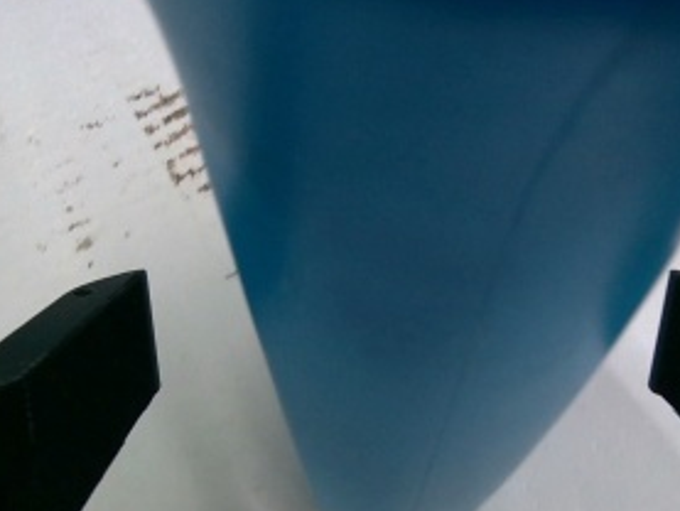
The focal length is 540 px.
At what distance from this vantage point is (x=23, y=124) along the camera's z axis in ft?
0.77

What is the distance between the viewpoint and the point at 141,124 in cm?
23.2

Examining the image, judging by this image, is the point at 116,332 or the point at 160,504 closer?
the point at 116,332

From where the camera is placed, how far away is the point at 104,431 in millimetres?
81

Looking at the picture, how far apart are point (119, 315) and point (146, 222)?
0.12 meters

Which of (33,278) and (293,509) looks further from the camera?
(33,278)

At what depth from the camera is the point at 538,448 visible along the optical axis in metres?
0.15

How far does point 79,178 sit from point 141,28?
9.9 centimetres

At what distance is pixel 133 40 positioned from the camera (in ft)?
0.87

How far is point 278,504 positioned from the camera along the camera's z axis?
0.484 feet

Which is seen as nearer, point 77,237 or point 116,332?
point 116,332

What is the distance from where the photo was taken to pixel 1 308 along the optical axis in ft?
0.60

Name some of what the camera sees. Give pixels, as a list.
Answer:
- blue bottle [450, 234]

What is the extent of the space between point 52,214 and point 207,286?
2.81 inches

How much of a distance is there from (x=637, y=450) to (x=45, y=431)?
15.2cm

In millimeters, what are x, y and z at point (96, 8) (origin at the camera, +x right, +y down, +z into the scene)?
(-126, -128, 281)

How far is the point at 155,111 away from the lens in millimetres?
236

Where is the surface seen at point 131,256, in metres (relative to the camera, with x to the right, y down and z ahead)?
(-0.075, 0.000, 0.194)
